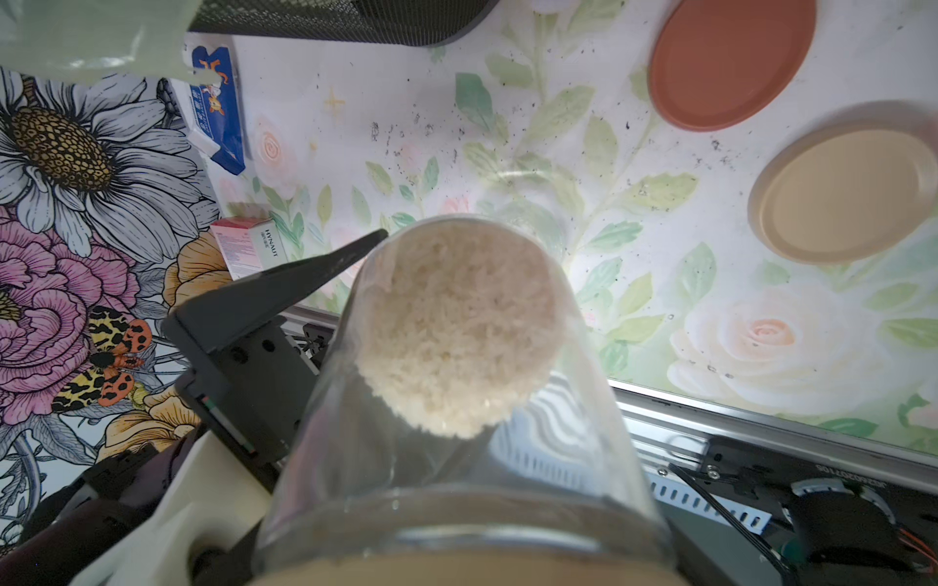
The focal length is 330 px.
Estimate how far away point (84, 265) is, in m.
0.469
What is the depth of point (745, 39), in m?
0.204
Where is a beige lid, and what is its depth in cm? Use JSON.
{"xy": [845, 194], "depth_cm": 21.2}
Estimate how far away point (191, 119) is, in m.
0.447
